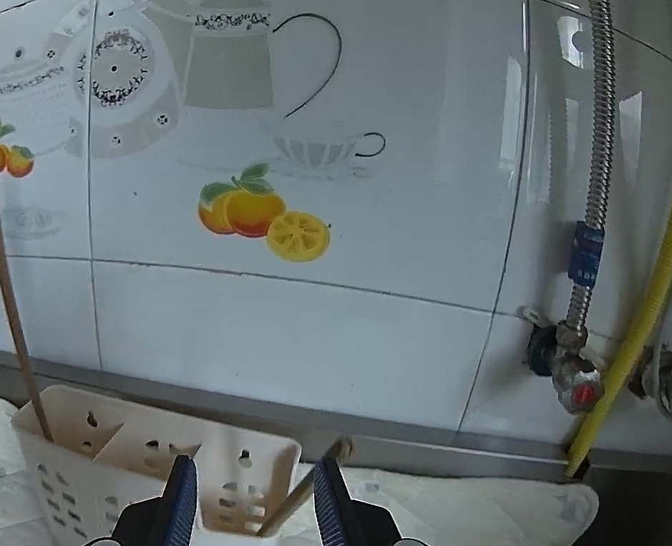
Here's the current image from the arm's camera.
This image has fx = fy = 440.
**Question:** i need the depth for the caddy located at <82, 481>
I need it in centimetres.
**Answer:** 21.6cm

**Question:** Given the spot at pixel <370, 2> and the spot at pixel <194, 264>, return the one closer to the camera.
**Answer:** the spot at pixel <370, 2>

